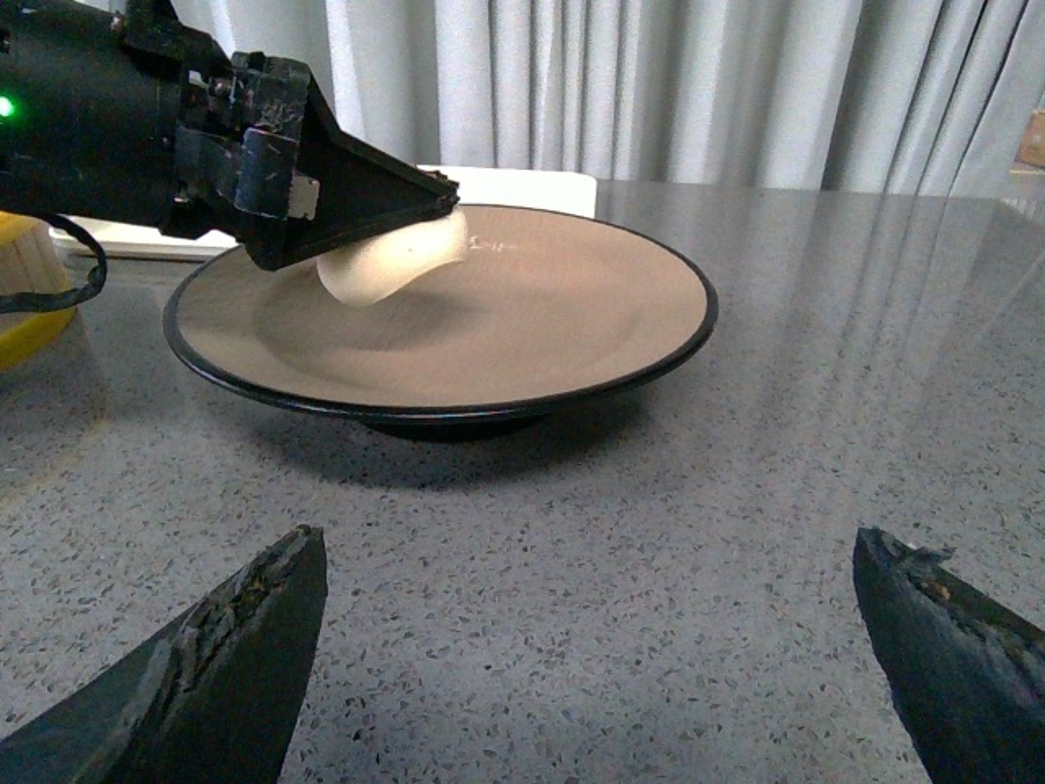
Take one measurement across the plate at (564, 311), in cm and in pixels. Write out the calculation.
Real size: about 20.3 cm
Opposite edges: (178, 354), (709, 283)
Size in the image = sqrt((709 - 178)^2 + (354 - 283)^2) = 536 px
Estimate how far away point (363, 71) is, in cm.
61.4
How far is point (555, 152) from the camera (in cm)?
66.6
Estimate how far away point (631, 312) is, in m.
0.280
